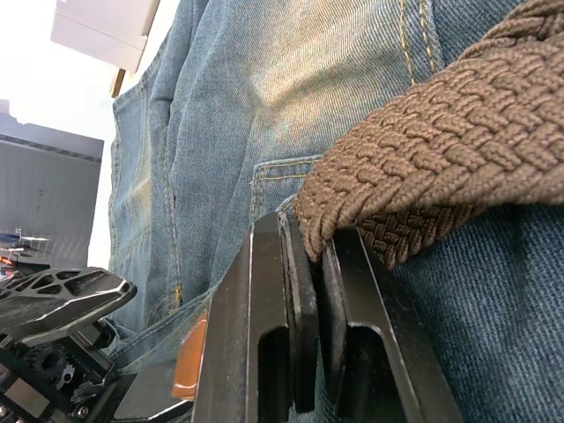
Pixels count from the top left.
farther from camera: the braided belt at (423, 166) or the point at (322, 87)?
=> The point at (322, 87).
Depth of the point at (50, 296) from the viewer? Round it.
=> 14 cm.
What distance is the point at (554, 285) from the camera at? Round it.
=> 7 cm.
If I'm looking through this camera, how far away is the point at (463, 30)? Round it.
=> 8 cm.
Straight-line distance, the point at (291, 290) to the braided belt at (423, 166)? Round it.
=> 3 cm.
Compute the depth of the point at (506, 63) in camera coordinates. Round it.
=> 6 cm.
Tell me how far into the scene the point at (411, 240) sits, measured from the camera. Round it.
=> 8 cm.
